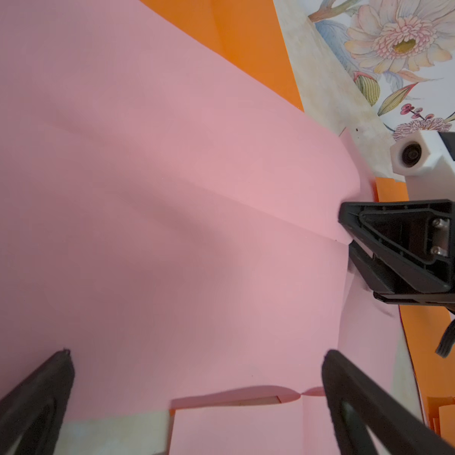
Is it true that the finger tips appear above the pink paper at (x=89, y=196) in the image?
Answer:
No
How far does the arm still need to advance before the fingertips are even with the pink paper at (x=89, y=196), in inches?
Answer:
1.8 inches
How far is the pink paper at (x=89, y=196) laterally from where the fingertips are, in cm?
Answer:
Left by 5.0 centimetres
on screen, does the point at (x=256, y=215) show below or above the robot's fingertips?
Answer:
Above
